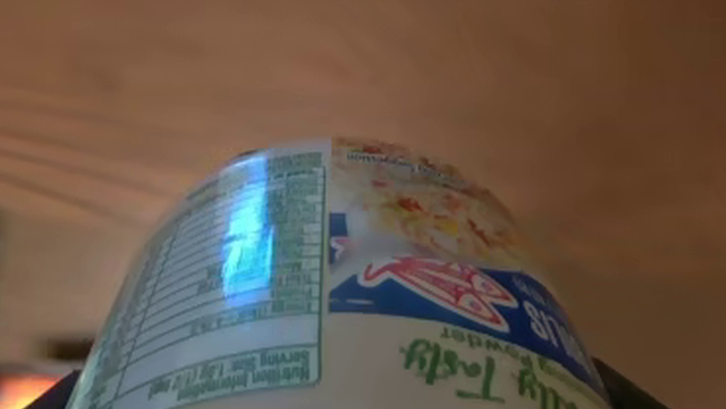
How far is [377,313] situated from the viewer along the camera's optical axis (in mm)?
63

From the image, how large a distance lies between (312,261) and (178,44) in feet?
0.975

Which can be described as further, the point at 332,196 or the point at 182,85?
the point at 182,85

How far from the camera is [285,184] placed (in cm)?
8.2

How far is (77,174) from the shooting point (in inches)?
13.92

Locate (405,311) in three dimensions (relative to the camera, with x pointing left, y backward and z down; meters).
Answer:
(-0.004, -0.063, 0.010)

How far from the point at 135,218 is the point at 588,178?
24.3 centimetres

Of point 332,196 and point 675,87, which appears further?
point 675,87

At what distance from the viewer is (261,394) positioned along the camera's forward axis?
5.6cm

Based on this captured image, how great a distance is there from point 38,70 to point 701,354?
38.3 cm

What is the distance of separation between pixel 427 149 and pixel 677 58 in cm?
12.6

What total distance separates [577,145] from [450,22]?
0.286 feet

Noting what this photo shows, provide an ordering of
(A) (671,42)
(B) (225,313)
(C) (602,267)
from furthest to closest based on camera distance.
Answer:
(C) (602,267), (A) (671,42), (B) (225,313)

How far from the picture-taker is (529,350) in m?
0.065

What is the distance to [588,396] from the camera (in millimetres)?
66

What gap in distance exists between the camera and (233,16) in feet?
1.081

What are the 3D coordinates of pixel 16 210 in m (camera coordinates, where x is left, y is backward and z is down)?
(0.203, -0.361, 0.004)

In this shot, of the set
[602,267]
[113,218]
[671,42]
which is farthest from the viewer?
[113,218]

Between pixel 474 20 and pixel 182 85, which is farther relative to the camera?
pixel 182 85

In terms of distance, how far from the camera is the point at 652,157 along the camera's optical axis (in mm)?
319

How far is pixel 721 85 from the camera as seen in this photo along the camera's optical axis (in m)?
0.311

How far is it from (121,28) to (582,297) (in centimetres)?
28.2

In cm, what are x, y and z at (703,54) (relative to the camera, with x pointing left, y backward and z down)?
(-16.1, -30.9, -7.1)
